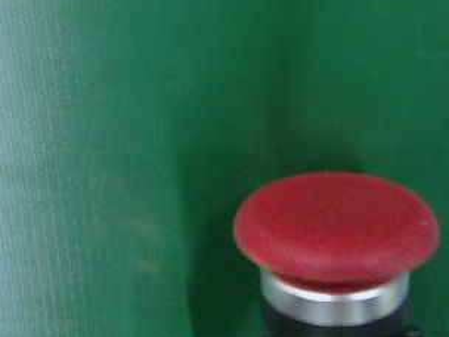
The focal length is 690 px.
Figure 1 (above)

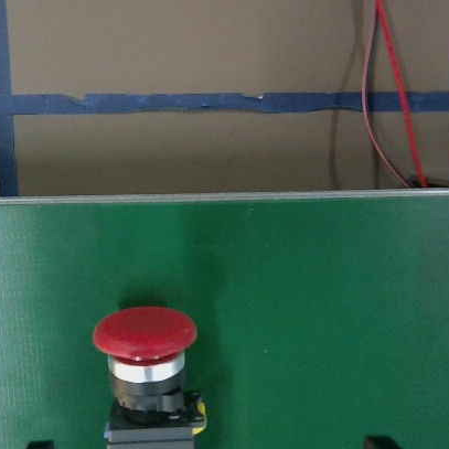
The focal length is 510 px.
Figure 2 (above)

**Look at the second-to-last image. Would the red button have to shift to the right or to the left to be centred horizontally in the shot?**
left

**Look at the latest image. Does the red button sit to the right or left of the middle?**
left

